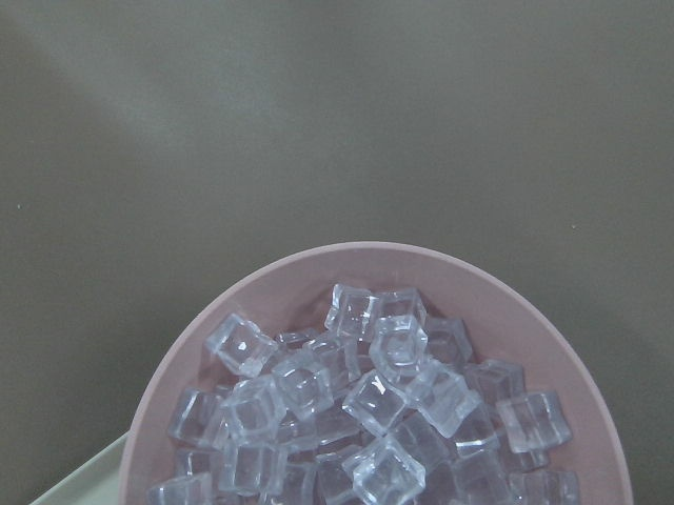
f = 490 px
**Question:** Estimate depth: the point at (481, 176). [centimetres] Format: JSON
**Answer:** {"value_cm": 37.0}

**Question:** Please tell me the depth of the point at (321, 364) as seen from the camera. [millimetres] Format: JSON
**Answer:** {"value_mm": 241}

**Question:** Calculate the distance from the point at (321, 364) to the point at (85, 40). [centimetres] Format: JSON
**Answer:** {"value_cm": 33.6}

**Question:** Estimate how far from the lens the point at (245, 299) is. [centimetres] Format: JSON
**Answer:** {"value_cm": 22.4}

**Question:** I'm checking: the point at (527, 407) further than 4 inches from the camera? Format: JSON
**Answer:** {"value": true}

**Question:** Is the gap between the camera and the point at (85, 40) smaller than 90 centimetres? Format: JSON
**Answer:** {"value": true}

